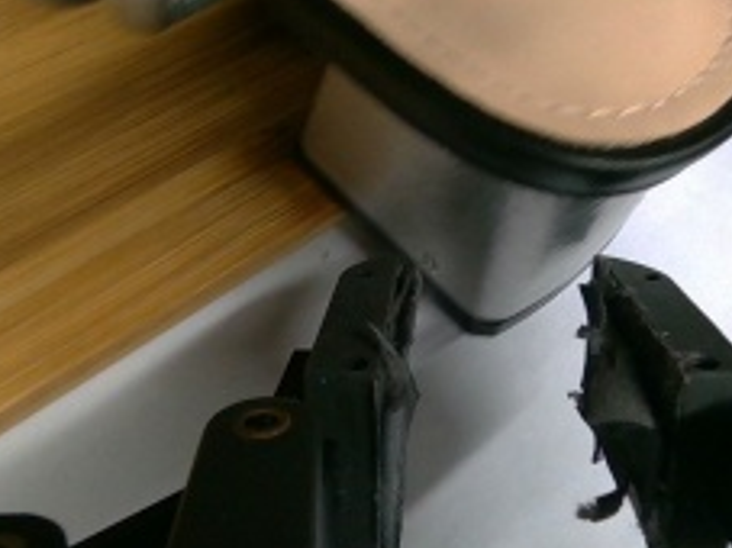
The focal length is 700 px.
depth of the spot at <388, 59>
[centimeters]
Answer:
8.5
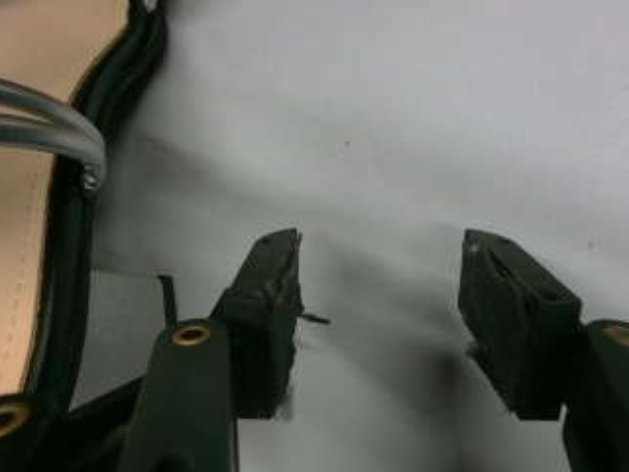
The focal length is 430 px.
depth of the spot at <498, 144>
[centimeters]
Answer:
13.0
